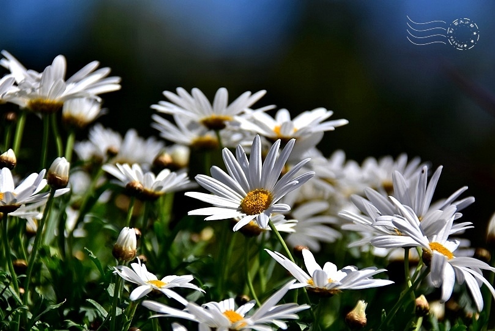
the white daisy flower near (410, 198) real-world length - 5 cm
